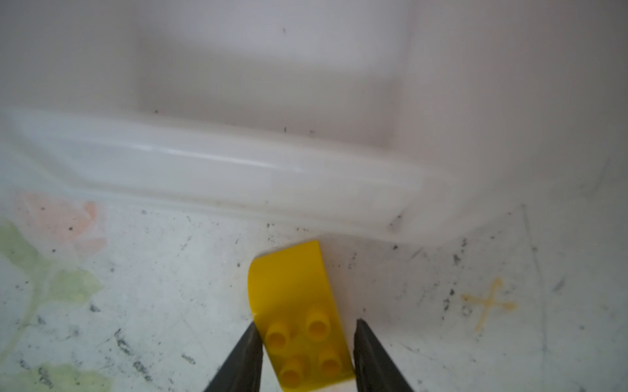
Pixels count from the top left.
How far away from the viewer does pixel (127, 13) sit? 3.0 in
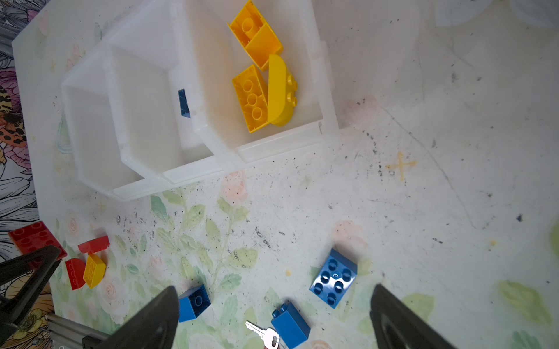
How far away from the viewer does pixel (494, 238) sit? 6.7 in
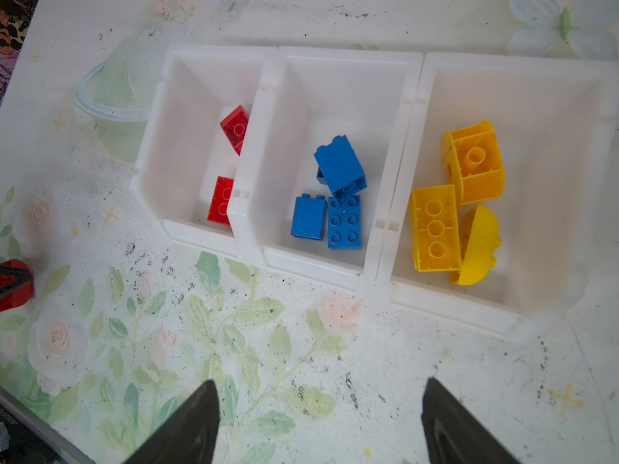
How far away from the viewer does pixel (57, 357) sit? 14.2 in
